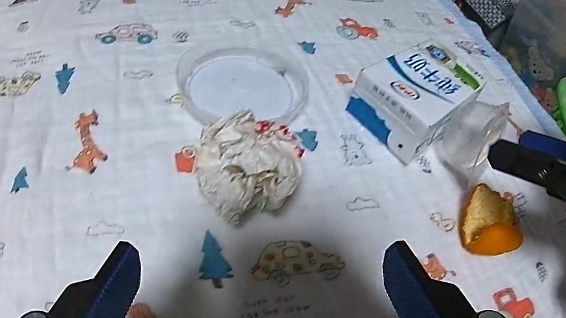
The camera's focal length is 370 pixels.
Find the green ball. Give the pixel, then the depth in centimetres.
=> not visible
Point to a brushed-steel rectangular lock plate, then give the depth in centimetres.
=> brushed-steel rectangular lock plate not found
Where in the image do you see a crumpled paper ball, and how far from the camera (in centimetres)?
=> x=248, y=164, 18.1 cm
